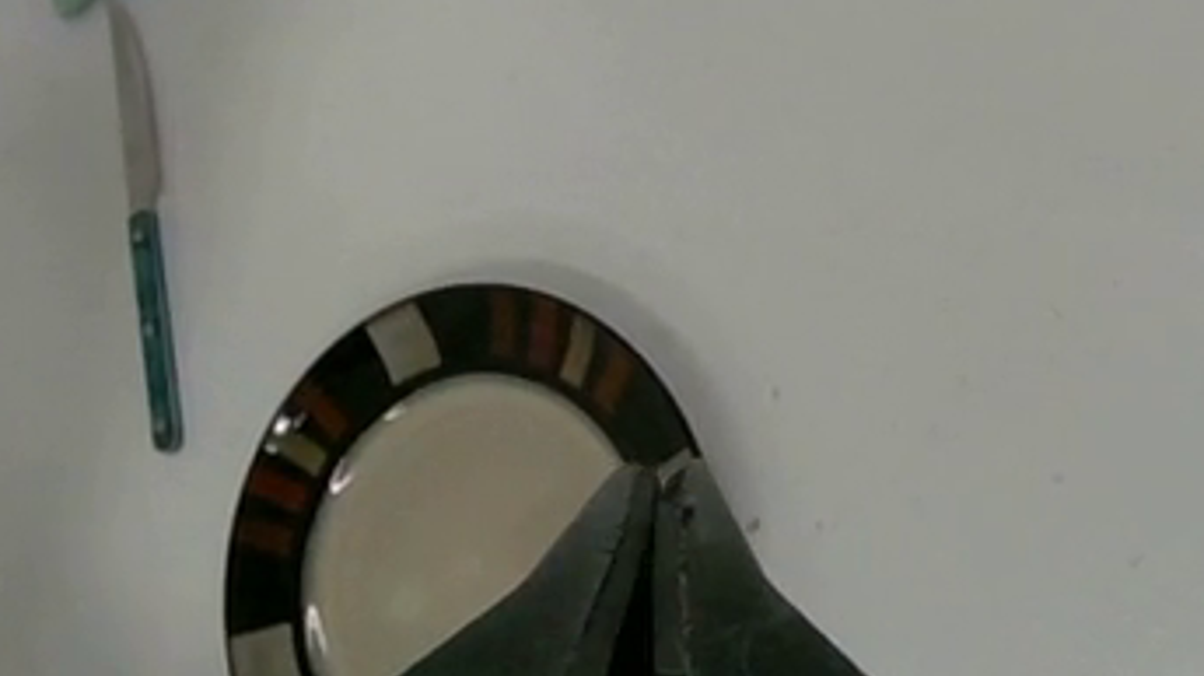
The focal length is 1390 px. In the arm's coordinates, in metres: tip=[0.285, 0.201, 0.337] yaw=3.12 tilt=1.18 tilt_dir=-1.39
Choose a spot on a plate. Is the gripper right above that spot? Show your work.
Plate: at (418, 471)
Spot straight below the gripper: (1163, 603)
Offset right in the image ~ -0.271 m
Offset up in the image ~ 0.059 m
Image right, in the arm's axes = (cos(yaw), sin(yaw)) = (cos(3.12), sin(3.12)) = (-1.000, 0.022)
Image up, in the arm's axes = (-sin(yaw), cos(yaw)) = (-0.022, -1.000)
Move = offset right * image right + offset up * image up = -0.271 * (-1.000, 0.022) + 0.059 * (-0.022, -1.000) = (0.270, -0.065) m
Target = tip + move = (0.285, 0.201) + (0.270, -0.065) = (0.555, 0.136) m
Distance to move = sqrt(0.270**2 + (-0.065)**2) = 0.278 m
Lined up (within 0.02 m)? 0.278 >= 0.02, so no
